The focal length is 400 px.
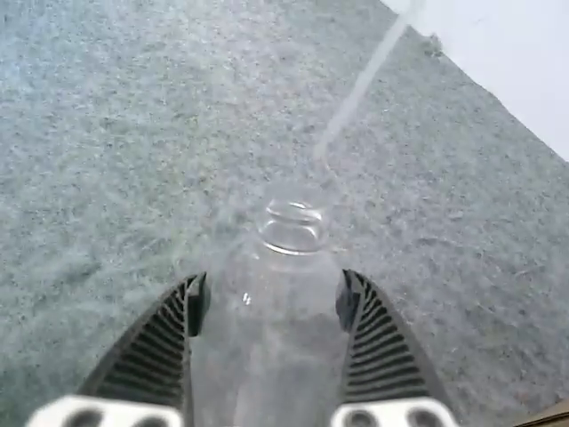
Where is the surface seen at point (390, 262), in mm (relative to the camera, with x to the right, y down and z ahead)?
(65, 32, 264)

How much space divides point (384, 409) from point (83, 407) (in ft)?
0.179

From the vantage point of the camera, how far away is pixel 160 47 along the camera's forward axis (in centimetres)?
34.2

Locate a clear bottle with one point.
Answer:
(283, 268)

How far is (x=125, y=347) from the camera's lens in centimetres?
8.9

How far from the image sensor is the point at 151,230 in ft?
0.786

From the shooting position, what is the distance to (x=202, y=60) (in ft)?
1.126

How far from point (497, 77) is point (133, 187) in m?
0.392

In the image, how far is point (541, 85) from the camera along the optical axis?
0.406 metres

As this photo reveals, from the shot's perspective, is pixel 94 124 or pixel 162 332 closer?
pixel 162 332

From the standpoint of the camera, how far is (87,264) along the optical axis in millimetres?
220

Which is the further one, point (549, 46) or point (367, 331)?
point (549, 46)

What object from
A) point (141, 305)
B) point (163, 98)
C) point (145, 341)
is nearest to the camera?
point (145, 341)

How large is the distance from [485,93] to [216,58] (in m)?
0.287

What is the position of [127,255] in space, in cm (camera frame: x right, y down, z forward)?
(-9.3, 2.3, 22.8)

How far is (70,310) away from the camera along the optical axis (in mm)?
205

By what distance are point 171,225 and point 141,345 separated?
16.0 centimetres

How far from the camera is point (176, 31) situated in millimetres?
359
